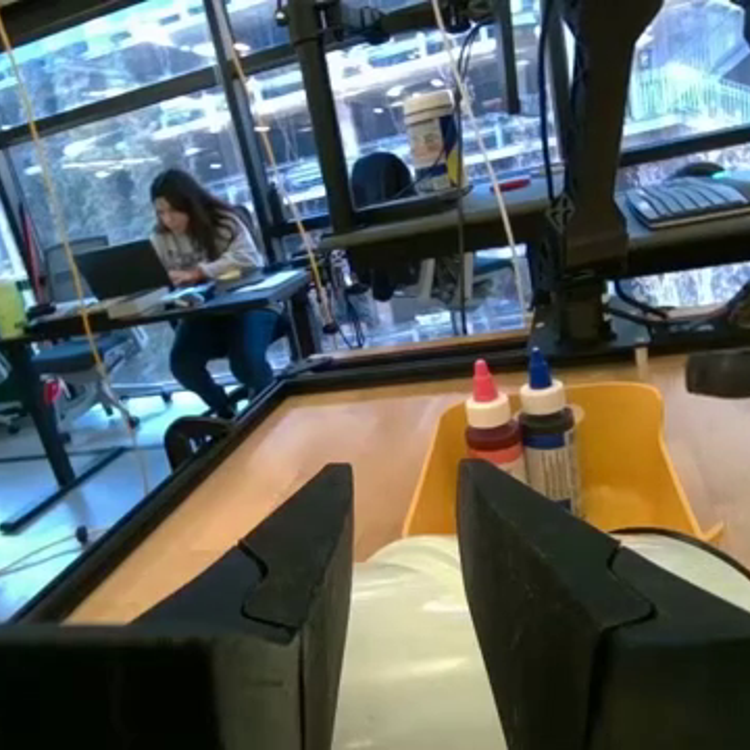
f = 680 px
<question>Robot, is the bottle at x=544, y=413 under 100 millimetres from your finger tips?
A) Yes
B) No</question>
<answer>B</answer>
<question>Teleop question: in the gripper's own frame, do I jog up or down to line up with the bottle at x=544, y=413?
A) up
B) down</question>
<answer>B</answer>
